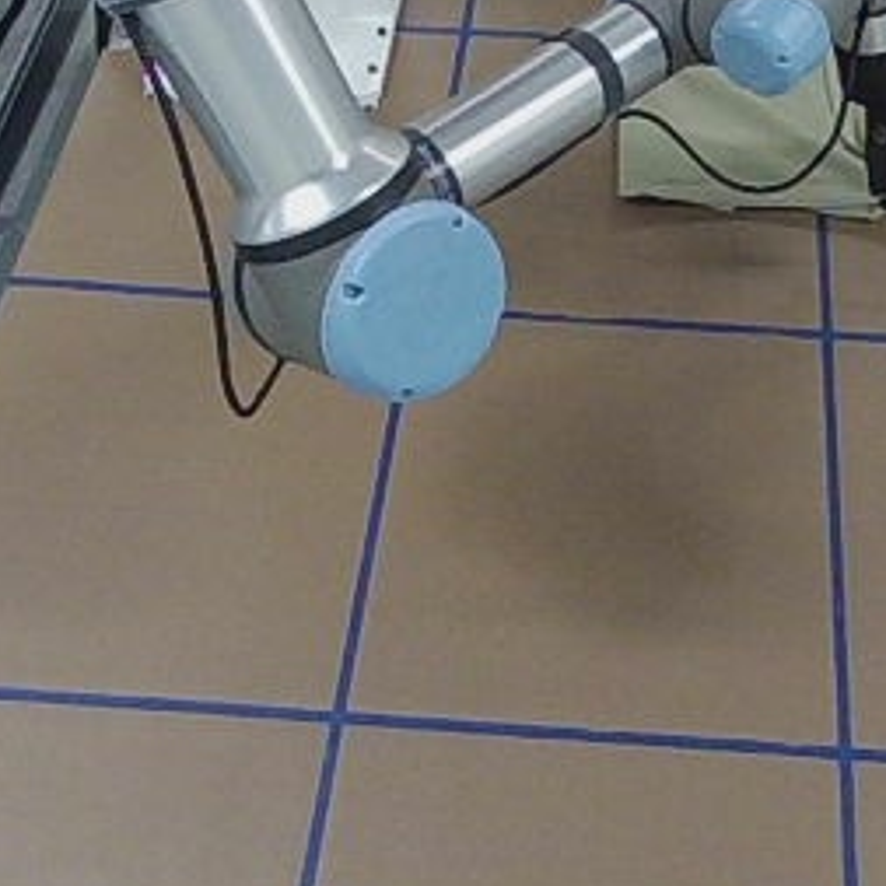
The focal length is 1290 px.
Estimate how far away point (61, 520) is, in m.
1.118
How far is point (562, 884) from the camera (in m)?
0.950
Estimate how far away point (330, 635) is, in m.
1.059
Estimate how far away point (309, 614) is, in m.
1.068
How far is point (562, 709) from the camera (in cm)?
102.4
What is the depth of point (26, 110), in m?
2.535
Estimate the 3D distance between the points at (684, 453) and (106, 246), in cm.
61.7
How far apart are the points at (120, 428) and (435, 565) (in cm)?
32.5
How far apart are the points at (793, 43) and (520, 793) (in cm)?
59.1
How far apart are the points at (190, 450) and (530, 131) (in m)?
0.455
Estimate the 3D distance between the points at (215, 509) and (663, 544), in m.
0.389
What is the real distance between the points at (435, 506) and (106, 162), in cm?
55.1
